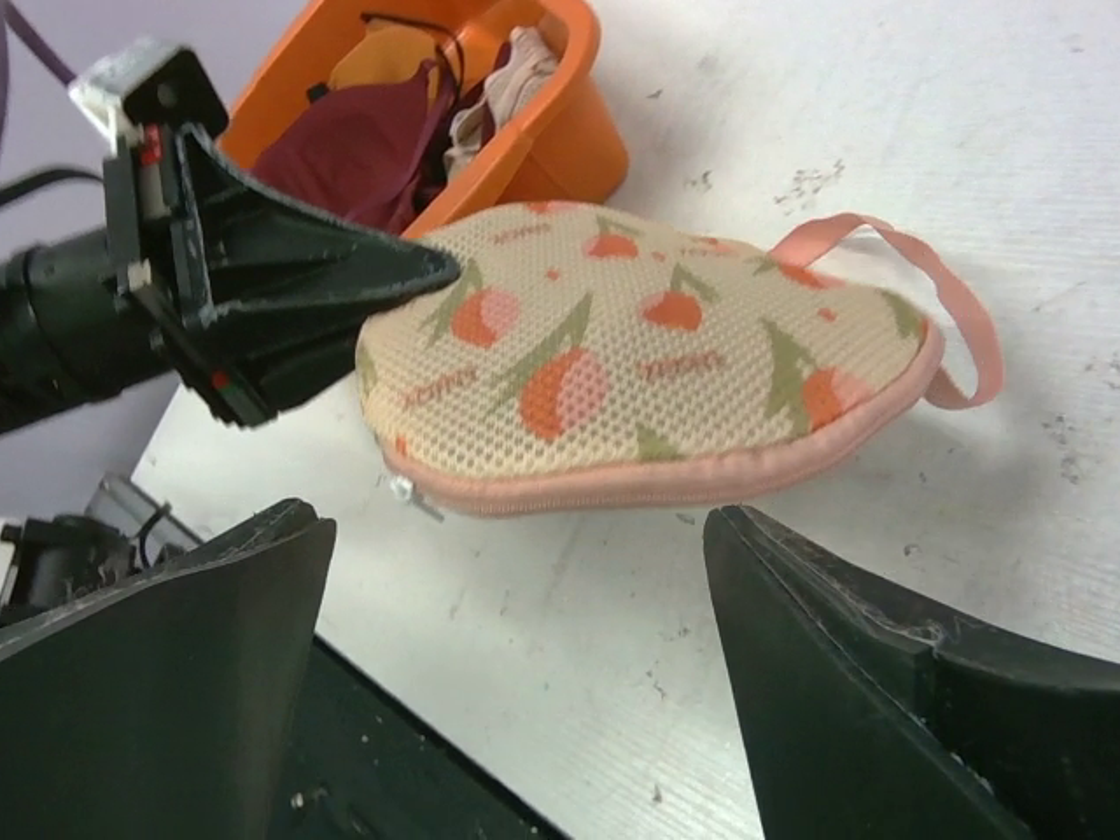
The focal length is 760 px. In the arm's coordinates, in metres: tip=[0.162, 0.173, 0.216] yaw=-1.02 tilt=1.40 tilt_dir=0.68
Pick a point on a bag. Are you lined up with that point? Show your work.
Bag: pixel (639, 366)
Going straight down, the gripper lands at: (845, 666)
Error right in the image ~ 0.007 m, after correcting for the viewing angle (in raw pixels, the point is left of the landing spot)
Error up in the image ~ 0.053 m
Image right, in the arm's axes = (cos(yaw), sin(yaw)) = (cos(-1.02), sin(-1.02)) = (0.523, -0.852)
Image up, in the arm's axes = (-sin(yaw), cos(yaw)) = (0.852, 0.523)
Move = error right * image right + error up * image up = 0.007 * (0.523, -0.852) + 0.053 * (0.852, 0.523) = (0.049, 0.022) m
Target = tip + move = (0.162, 0.173) + (0.049, 0.022) = (0.211, 0.195) m
Length of the move = sqrt(0.049**2 + 0.022**2) = 0.054 m
Lined up (within 0.02 m)? 0.054 >= 0.02, so no
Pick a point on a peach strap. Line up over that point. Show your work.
Peach strap: pixel (819, 235)
Going straight down, the gripper lands at: (845, 666)
Error right in the image ~ 0.028 m, after correcting for the viewing angle (in raw pixels, the point is left of the landing spot)
Error up in the image ~ 0.207 m
Image right, in the arm's axes = (cos(yaw), sin(yaw)) = (cos(-1.02), sin(-1.02)) = (0.523, -0.852)
Image up, in the arm's axes = (-sin(yaw), cos(yaw)) = (0.852, 0.523)
Move = error right * image right + error up * image up = 0.028 * (0.523, -0.852) + 0.207 * (0.852, 0.523) = (0.191, 0.084) m
Target = tip + move = (0.162, 0.173) + (0.191, 0.084) = (0.353, 0.257) m
Length of the move = sqrt(0.191**2 + 0.084**2) = 0.209 m
Lined up already (within 0.02 m)? 0.209 >= 0.02, so no
